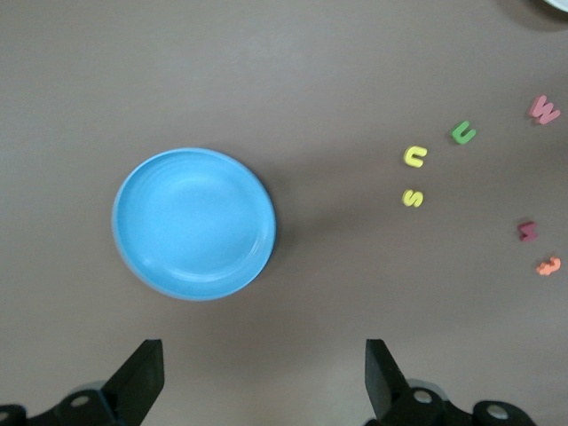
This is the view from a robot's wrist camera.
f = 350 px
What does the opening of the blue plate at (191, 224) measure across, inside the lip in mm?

188

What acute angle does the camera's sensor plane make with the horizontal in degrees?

16

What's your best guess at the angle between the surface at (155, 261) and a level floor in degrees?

23

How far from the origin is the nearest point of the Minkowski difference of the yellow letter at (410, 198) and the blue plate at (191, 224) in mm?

167

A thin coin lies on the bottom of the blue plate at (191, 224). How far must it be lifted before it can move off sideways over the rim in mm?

20

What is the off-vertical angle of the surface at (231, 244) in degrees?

87

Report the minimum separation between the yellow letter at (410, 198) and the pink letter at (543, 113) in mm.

159

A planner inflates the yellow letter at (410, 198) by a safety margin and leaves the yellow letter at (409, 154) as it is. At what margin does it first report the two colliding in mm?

31

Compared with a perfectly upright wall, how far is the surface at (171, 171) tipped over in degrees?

73

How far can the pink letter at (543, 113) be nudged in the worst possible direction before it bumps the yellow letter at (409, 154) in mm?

133

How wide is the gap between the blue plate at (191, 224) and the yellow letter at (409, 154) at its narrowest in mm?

174

